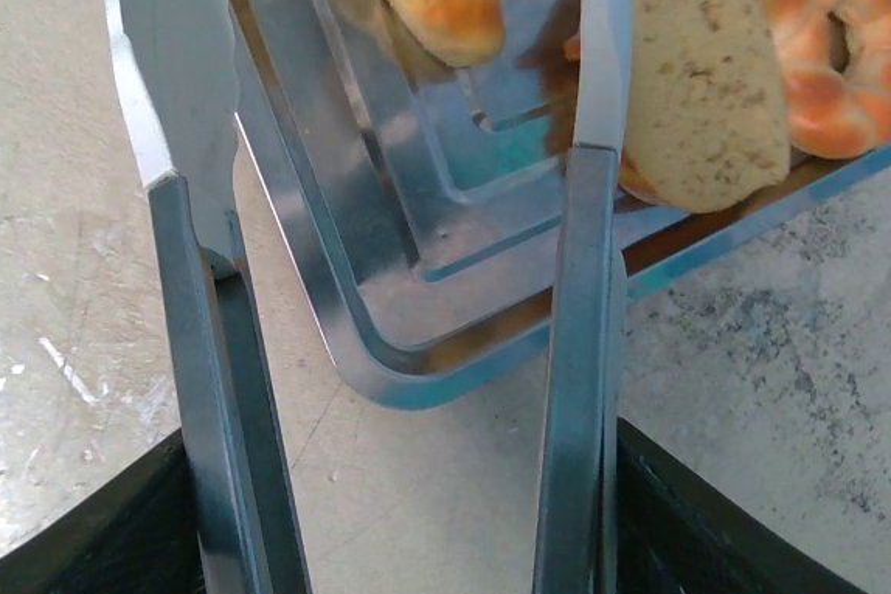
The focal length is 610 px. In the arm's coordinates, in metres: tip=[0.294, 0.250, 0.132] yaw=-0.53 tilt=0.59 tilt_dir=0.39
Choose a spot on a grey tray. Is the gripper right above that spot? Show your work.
Grey tray: at (410, 171)
Going straight down, the gripper lands at: (271, 330)
Gap right in the image ≈ 0.052 m
Gap up in the image ≈ 0.056 m
Image right, in the arm's axes = (cos(yaw), sin(yaw)) = (cos(-0.53), sin(-0.53)) = (0.863, -0.506)
Image up, in the arm's axes = (-sin(yaw), cos(yaw)) = (0.506, 0.863)
Move = gap right × image right + gap up × image up = 0.052 × (0.863, -0.506) + 0.056 × (0.506, 0.863) = (0.073, 0.022) m
Goal = tip + move = (0.294, 0.250) + (0.073, 0.022) = (0.367, 0.272) m
Length of the move = √(0.073² + 0.022²) = 0.076 m
Lined up (within 0.02 m)? 0.076 ≥ 0.02, so no
